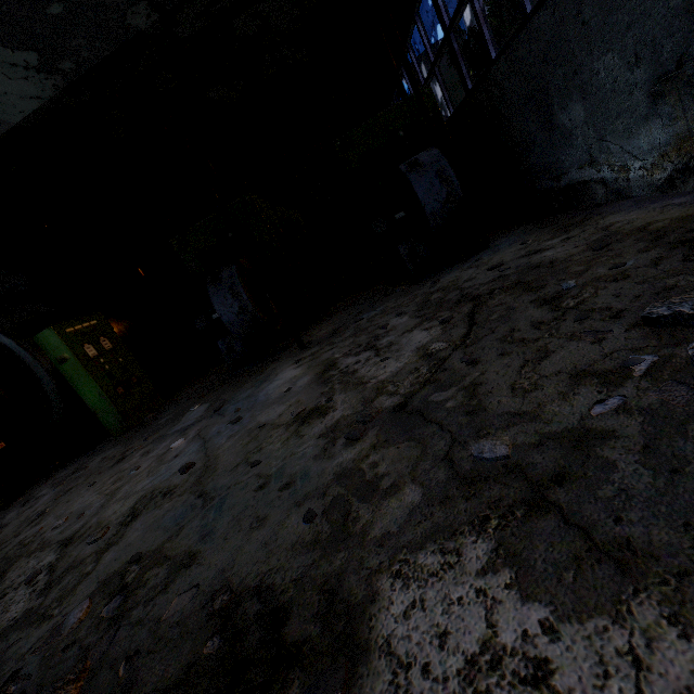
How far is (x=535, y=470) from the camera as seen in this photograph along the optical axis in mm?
1518

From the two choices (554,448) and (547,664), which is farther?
(554,448)

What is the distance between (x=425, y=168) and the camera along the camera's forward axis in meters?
5.62

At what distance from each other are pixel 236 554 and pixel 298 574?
54 centimetres

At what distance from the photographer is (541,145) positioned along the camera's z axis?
5715mm

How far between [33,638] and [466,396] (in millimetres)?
3214

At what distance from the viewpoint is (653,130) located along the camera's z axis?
3748 millimetres

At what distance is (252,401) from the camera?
4.64 meters

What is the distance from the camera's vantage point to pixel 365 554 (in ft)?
5.10

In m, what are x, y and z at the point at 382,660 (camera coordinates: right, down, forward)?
(0.12, 1.04, 1.15)

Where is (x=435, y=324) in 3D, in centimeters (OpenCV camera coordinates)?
(97, -24, 382)

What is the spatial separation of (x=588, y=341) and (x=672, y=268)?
3.24 ft

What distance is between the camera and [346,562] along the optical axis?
5.15 feet

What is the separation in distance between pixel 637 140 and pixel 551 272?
2.11m

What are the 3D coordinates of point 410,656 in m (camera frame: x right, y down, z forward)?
(0.20, 1.00, 1.12)

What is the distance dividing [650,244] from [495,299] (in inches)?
51.0

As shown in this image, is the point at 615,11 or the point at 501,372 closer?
the point at 501,372

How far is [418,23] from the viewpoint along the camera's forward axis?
8.06 m

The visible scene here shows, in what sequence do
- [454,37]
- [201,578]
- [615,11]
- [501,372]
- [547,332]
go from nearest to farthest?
[201,578]
[501,372]
[547,332]
[615,11]
[454,37]

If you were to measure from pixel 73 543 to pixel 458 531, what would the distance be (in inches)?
148

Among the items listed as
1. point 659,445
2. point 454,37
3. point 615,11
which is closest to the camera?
point 659,445

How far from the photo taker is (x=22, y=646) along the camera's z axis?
7.25 feet

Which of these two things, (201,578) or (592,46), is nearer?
(201,578)
